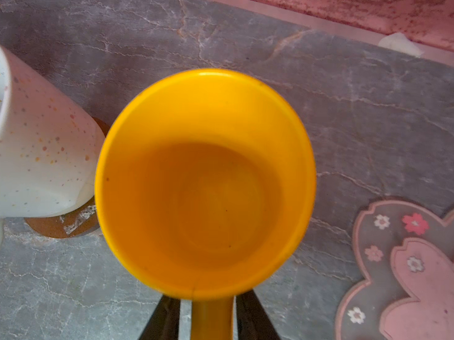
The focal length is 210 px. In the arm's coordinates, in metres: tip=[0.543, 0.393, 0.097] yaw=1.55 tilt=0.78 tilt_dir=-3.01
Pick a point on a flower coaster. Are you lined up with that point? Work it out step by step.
Flower coaster: at (423, 312)
Going straight down, the gripper lands at: (205, 293)
Gap right in the image ~ 0.136 m
Gap up in the image ~ -0.019 m
Image right, in the arm's axes = (cos(yaw), sin(yaw)) = (cos(1.55), sin(1.55)) = (0.021, 1.000)
Image up, in the arm's axes = (-sin(yaw), cos(yaw)) = (-1.000, 0.021)
Move = gap right * image right + gap up * image up = 0.136 * (0.021, 1.000) + (-0.019) * (-1.000, 0.021) = (0.022, 0.136) m
Target = tip + move = (0.543, 0.393) + (0.022, 0.136) = (0.565, 0.529) m
Length of the move = sqrt(0.022**2 + 0.136**2) = 0.138 m
Lined up (within 0.02 m)? 0.138 >= 0.02, so no
